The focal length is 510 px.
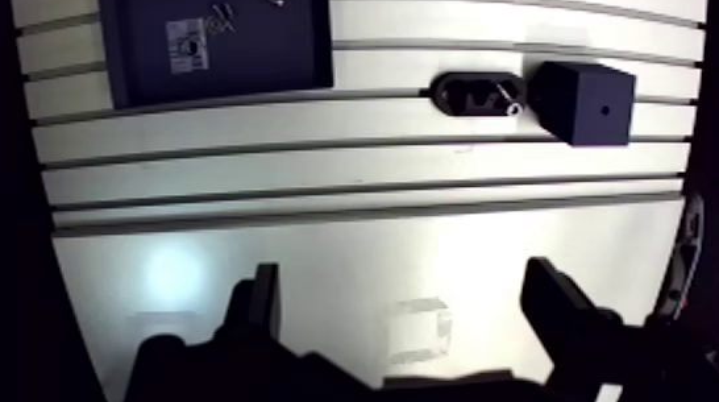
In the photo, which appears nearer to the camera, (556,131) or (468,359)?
(556,131)

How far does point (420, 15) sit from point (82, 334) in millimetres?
533

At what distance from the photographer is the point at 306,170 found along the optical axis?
0.51m

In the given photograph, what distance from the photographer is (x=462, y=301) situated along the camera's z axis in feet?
1.96

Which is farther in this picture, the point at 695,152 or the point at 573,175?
the point at 695,152

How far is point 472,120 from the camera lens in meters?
0.52

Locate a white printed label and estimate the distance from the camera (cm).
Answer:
[187, 44], 43.8 cm

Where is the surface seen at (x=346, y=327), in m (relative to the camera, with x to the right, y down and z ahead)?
(-0.014, 0.149, 0.587)

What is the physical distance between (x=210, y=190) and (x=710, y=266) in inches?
93.08

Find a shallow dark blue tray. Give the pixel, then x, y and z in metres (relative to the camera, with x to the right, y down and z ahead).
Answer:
[285, 59], at (-0.069, -0.134, 0.462)

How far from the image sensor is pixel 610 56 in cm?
51.4

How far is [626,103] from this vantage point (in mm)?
457

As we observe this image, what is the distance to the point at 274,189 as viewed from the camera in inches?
20.45

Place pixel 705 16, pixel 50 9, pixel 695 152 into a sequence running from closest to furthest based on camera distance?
1. pixel 50 9
2. pixel 705 16
3. pixel 695 152

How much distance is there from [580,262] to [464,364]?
0.20m

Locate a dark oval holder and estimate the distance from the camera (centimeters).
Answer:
(462,92), 48.5 centimeters

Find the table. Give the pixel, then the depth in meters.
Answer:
(352, 226), 0.532 meters

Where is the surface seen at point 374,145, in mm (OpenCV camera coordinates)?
(16, -57, 517)

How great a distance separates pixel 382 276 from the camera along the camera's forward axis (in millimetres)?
564

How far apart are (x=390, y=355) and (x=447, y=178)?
23.6 cm

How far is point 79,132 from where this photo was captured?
460mm

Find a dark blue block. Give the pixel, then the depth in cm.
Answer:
(574, 86), 44.8 cm
